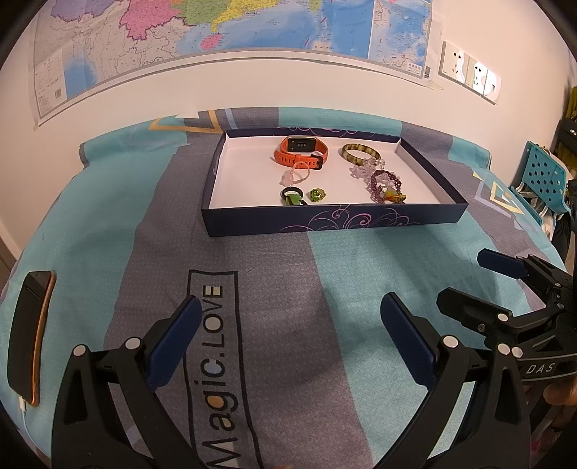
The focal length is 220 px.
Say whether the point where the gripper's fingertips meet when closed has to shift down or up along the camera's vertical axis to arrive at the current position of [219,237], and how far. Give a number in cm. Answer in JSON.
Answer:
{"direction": "up", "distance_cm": 3.1}

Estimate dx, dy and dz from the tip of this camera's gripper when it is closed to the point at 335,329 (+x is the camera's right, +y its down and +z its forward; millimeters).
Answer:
(31, 31, 8)

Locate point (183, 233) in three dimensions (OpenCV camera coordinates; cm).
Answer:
(-9.8, 0.1, 18.8)

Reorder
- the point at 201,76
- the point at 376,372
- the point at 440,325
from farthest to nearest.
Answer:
the point at 201,76
the point at 440,325
the point at 376,372

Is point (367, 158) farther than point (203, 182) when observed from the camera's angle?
Yes

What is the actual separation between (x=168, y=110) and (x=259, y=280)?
0.36m

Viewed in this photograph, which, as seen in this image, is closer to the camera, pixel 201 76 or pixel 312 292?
pixel 312 292

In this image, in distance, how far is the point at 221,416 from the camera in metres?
0.09

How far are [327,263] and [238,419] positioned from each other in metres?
0.13

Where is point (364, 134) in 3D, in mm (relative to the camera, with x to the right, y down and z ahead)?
(122, -161, 323)

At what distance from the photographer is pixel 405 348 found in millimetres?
73

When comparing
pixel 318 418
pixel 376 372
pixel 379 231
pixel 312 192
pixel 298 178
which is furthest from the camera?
pixel 298 178

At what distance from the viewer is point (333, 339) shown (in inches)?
5.25

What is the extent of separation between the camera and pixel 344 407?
0.10 metres

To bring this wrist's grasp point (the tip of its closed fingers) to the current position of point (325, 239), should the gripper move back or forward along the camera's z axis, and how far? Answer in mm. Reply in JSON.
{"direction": "forward", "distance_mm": 66}

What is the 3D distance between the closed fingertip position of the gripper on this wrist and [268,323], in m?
0.03

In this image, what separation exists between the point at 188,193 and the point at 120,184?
0.429 ft

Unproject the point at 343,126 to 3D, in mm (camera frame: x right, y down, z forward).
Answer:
(99, -196, 370)

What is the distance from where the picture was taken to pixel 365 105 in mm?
365

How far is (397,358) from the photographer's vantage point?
122mm

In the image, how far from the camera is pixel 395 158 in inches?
12.95

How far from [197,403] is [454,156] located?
2.139 feet

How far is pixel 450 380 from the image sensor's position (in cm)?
4.1

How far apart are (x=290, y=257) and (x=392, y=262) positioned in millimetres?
90

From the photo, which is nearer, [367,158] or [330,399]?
[330,399]

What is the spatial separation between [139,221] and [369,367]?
245 millimetres

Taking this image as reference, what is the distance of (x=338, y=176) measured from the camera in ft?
0.88
